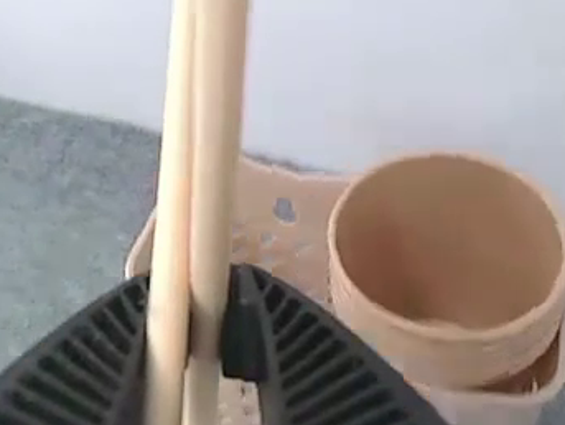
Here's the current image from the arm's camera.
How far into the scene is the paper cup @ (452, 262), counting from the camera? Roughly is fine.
~30 centimeters.
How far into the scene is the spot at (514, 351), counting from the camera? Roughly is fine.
~23 centimeters.
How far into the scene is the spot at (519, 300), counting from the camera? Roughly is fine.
~29 centimeters.
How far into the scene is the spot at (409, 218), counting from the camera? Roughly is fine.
~28 centimeters.
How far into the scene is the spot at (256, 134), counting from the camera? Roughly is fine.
~52 centimeters.
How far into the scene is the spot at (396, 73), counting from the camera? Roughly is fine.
~44 centimeters.
